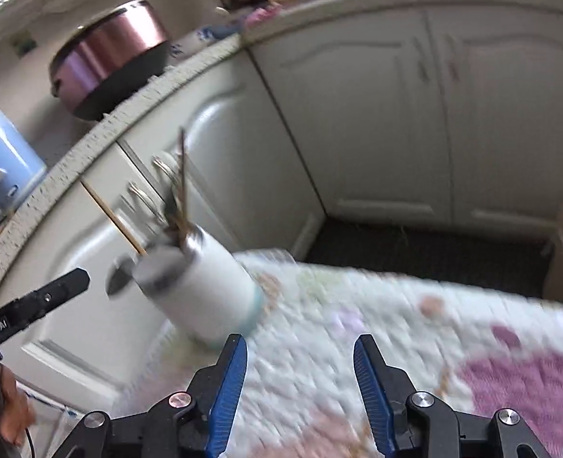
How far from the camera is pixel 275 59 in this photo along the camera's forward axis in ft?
2.294

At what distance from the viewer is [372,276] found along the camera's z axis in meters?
0.305

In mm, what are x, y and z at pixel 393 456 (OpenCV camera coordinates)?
(27, 55, 53)

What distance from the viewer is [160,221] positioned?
1.813ft

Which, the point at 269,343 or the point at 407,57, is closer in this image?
the point at 269,343

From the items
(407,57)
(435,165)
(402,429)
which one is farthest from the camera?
(435,165)

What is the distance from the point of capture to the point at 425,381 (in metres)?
0.206

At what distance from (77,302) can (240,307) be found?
13.05 inches

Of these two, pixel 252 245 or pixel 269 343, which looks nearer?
pixel 269 343

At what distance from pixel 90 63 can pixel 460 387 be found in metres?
0.787

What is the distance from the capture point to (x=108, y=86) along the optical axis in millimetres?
509

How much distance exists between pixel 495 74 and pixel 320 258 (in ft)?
2.587

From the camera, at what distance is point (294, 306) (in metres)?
0.320

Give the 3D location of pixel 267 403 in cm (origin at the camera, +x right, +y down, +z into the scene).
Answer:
(-1.6, 16.6, 25.1)

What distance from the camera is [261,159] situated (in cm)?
79.9

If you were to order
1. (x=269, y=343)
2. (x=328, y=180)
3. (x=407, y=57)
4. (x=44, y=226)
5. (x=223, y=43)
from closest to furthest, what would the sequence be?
(x=269, y=343) < (x=44, y=226) < (x=407, y=57) < (x=223, y=43) < (x=328, y=180)

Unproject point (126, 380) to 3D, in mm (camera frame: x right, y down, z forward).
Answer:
(-317, 292, 484)

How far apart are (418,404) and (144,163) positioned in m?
0.570

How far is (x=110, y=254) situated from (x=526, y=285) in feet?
3.394

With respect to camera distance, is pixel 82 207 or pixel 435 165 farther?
pixel 435 165

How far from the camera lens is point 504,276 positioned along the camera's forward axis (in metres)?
0.691

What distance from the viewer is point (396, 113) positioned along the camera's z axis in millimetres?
667

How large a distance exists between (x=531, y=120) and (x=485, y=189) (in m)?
0.259
